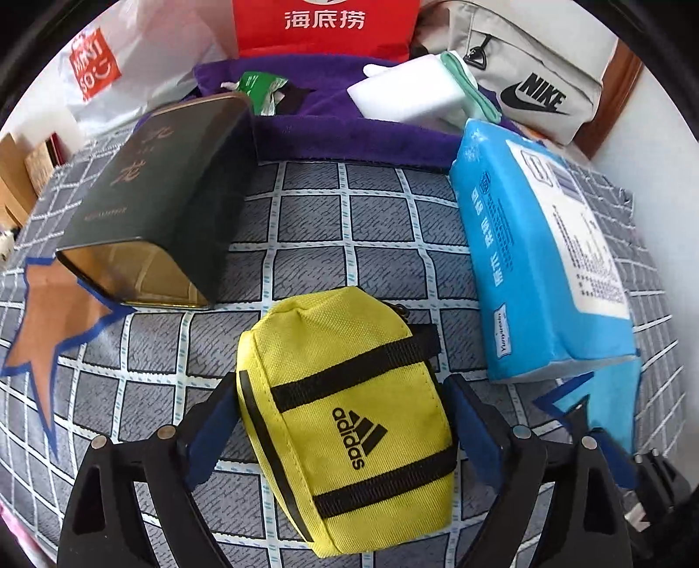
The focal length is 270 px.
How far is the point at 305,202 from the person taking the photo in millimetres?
157

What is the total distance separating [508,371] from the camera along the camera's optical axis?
102 millimetres

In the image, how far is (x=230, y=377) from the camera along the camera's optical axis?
0.326ft

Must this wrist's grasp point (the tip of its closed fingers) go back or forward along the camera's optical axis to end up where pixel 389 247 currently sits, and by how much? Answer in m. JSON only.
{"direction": "forward", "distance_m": 0.020}

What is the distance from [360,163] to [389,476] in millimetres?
191

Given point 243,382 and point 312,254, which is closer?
point 243,382

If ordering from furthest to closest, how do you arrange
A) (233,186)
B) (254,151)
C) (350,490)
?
1. (254,151)
2. (233,186)
3. (350,490)

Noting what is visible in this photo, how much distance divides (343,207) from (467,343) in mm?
107

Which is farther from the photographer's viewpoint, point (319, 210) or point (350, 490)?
point (319, 210)

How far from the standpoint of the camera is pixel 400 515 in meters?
0.074

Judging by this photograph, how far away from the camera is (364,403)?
0.294 ft

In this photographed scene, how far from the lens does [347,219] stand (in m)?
0.156

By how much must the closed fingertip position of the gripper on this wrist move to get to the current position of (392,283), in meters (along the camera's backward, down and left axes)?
(-0.008, -0.045, -0.025)

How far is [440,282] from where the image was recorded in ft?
0.465

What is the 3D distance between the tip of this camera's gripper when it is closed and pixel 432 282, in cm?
6.8

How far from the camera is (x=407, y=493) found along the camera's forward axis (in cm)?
7.7

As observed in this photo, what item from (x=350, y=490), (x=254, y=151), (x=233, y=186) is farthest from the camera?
(x=254, y=151)

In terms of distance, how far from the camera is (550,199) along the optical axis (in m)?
0.103

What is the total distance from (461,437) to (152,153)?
18.0 centimetres

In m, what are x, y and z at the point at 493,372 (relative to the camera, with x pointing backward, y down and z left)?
(-0.116, 0.034, -0.073)

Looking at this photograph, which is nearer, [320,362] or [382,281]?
[320,362]

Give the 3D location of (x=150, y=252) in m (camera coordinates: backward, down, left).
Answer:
(-0.076, -0.018, 0.069)

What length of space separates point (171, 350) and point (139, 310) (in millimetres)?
37

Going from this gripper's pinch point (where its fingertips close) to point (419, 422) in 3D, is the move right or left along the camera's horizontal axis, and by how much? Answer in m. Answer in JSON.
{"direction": "right", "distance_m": 0.027}

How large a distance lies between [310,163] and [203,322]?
130mm

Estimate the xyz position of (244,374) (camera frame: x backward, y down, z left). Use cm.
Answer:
(-9.3, 2.6, 3.7)

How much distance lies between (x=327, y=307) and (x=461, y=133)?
195mm
